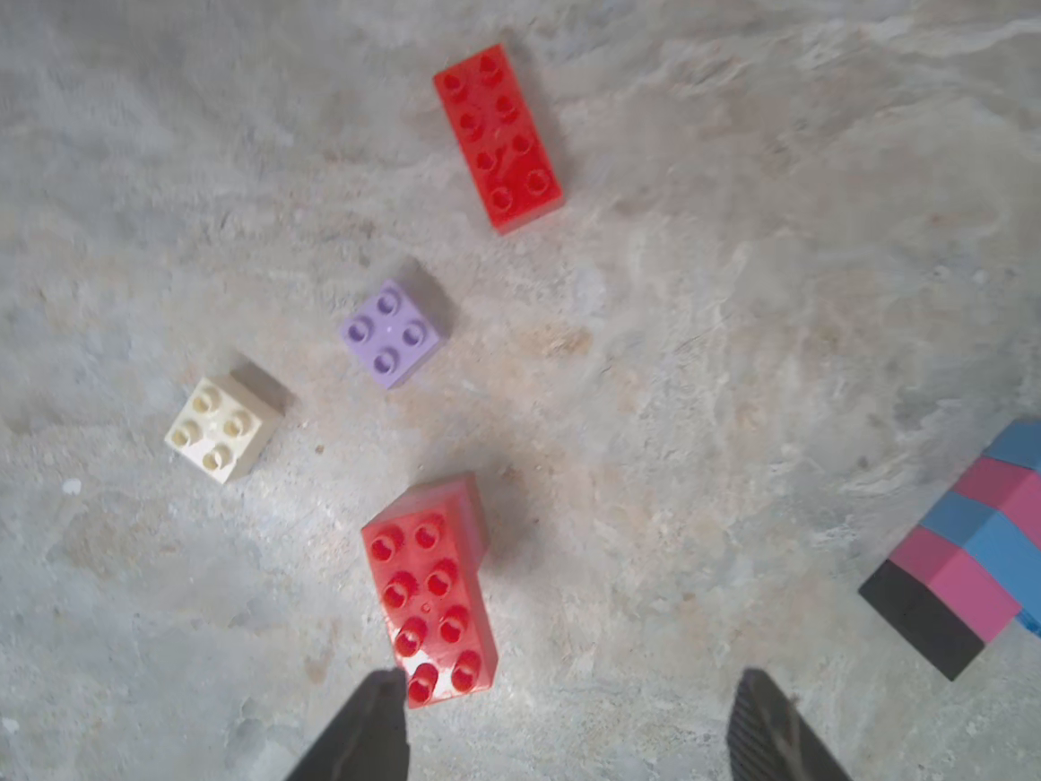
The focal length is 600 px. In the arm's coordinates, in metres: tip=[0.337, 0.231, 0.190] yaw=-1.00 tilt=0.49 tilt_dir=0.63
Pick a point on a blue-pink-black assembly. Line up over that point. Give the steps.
Blue-pink-black assembly: at (1030, 546)
Spot straight below the gripper: (578, 484)
Gap right in the picture ≈ 0.174 m
Gap up in the picture ≈ -0.013 m
Picture right, in the arm's axes = (cos(yaw), sin(yaw)) = (cos(-1.00), sin(-1.00)) = (0.540, -0.841)
Picture up, in the arm's axes = (-sin(yaw), cos(yaw)) = (0.841, 0.540)
Move = gap right × picture right + gap up × picture up = 0.174 × (0.540, -0.841) + (-0.013) × (0.841, 0.540) = (0.083, -0.153) m
Goal = tip + move = (0.337, 0.231) + (0.083, -0.153) = (0.420, 0.078) m
Length of the move = √(0.083² + (-0.153)²) = 0.174 m
Lined up before moving (within 0.02 m)? 0.174 ≥ 0.02, so no
